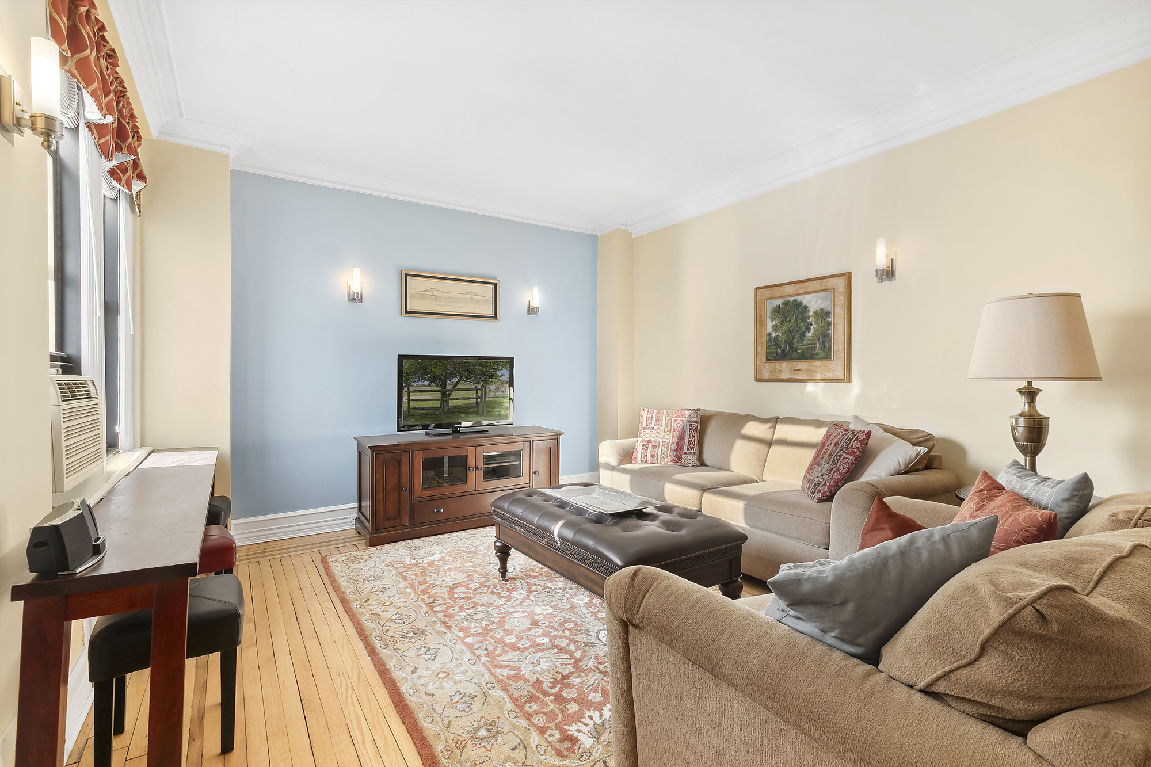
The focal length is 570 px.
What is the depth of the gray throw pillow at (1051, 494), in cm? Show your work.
Opposite edges: (1013, 459), (1078, 520)
Real size: about 24.2 cm
Size in the image = sqrt((1078 - 1013)^2 + (520 - 459)^2) = 89 px
Depth = focal length * real size / size in the image = 570 * 24.2 / 89 = 155.0 cm
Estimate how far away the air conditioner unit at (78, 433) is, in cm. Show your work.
Opposite edges: (58, 374), (63, 492)
Real size: about 37.5 cm
Size in the image = sqrt((63 - 58)^2 + (492 - 374)^2) = 118 px
Depth = focal length * real size / size in the image = 570 * 37.5 / 118 = 181.1 cm
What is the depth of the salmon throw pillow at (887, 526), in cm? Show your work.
Opposite edges: (857, 547), (923, 526)
Real size: about 17.8 cm
Size in the image = sqrt((923 - 857)^2 + (547 - 526)^2) = 69 px
Depth = focal length * real size / size in the image = 570 * 17.8 / 69 = 147.0 cm
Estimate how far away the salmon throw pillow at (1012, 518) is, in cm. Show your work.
Opposite edges: (972, 488), (1056, 538)
Real size: about 23.3 cm
Size in the image = sqrt((1056 - 972)^2 + (538 - 488)^2) = 98 px
Depth = focal length * real size / size in the image = 570 * 23.3 / 98 = 135.5 cm
